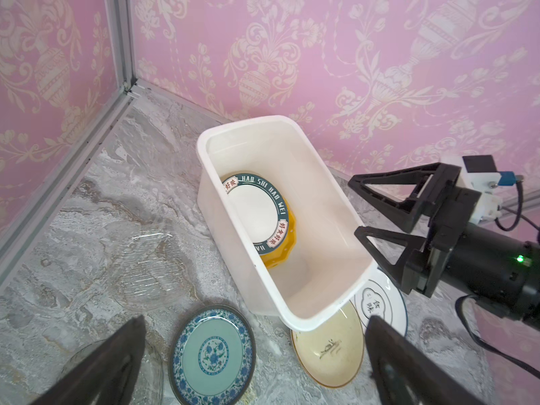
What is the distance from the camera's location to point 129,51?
1.749ft

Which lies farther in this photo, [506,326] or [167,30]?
[506,326]

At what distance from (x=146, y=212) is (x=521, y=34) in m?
0.767

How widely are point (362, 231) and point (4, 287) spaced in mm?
535

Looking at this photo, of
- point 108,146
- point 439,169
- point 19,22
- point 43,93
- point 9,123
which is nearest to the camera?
point 439,169

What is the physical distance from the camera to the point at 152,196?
46.9cm

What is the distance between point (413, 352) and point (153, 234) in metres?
0.459

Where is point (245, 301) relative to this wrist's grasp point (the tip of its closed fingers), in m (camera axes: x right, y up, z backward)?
(-0.043, -0.134, -0.356)

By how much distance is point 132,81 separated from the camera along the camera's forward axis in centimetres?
59.1

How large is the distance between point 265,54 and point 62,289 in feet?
1.892

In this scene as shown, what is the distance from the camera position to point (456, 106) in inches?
21.92

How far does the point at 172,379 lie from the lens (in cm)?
35.3

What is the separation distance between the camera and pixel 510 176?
0.251m

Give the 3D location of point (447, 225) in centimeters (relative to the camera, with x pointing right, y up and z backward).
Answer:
(14.5, -1.8, -19.8)

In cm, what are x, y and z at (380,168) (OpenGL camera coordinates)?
(34.9, 10.1, -74.6)

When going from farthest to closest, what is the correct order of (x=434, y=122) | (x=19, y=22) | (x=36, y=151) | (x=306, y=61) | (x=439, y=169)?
1. (x=434, y=122)
2. (x=306, y=61)
3. (x=36, y=151)
4. (x=19, y=22)
5. (x=439, y=169)

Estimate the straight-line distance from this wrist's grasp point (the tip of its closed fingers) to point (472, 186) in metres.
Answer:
0.275

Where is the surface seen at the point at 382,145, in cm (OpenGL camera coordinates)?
(32.1, 15.3, -67.6)

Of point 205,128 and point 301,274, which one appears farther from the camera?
point 205,128

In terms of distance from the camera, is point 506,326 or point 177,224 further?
point 506,326

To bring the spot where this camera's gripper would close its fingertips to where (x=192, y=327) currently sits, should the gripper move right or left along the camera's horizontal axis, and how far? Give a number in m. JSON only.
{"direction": "left", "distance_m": 0.133}

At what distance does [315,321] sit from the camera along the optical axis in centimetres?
31.9

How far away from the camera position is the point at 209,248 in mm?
476

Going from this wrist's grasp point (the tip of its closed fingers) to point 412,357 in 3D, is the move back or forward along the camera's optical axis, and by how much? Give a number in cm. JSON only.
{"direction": "back", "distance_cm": 2.2}

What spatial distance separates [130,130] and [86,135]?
9.8 cm

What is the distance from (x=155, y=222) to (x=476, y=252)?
0.475m

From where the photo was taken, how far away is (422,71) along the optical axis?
0.505m
